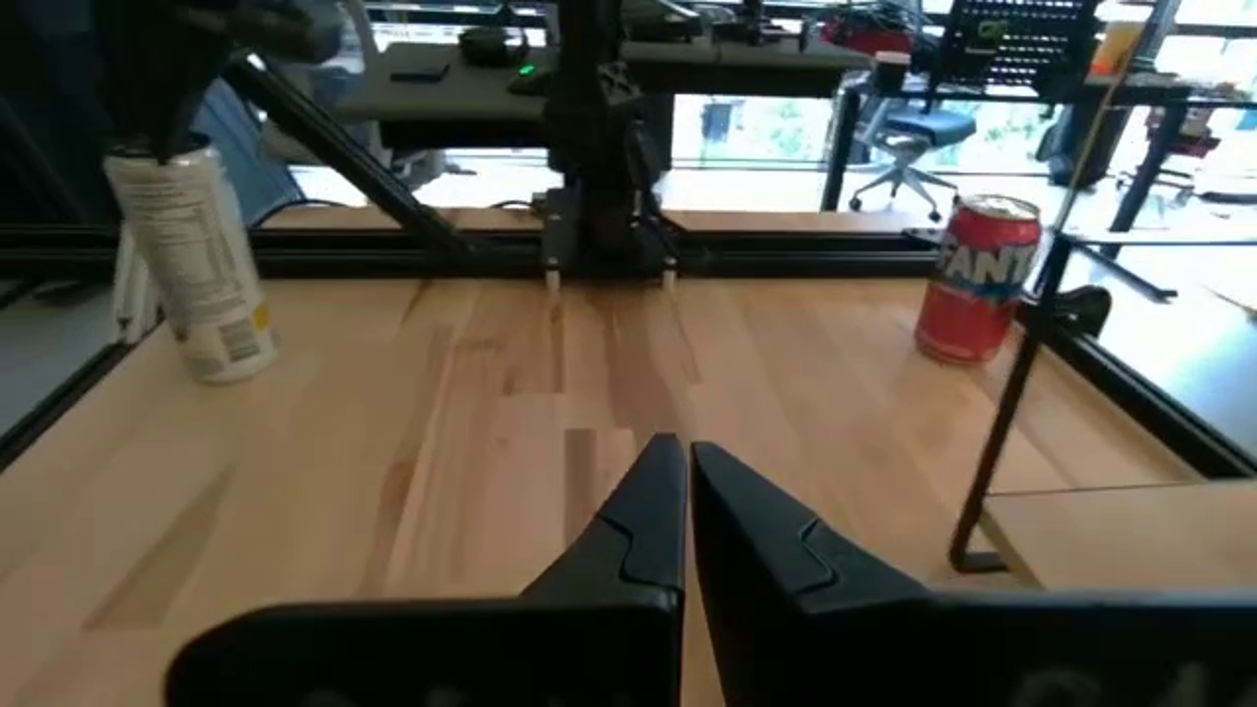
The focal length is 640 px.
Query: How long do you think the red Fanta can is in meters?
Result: 0.126 metres
